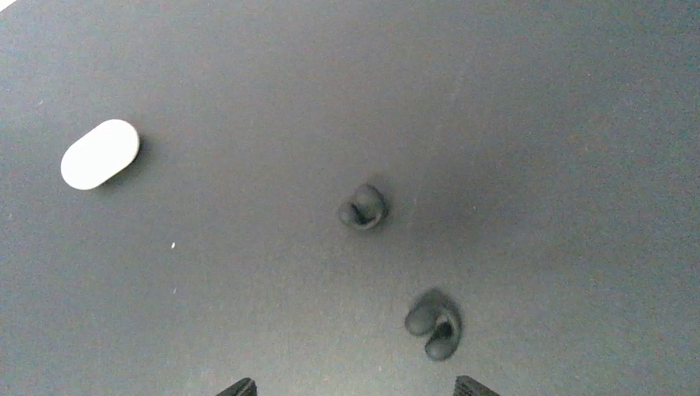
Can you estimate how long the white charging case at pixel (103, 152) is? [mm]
70
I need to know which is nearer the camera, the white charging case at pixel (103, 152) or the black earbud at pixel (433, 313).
black earbud
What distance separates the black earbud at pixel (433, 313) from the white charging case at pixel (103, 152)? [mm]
266
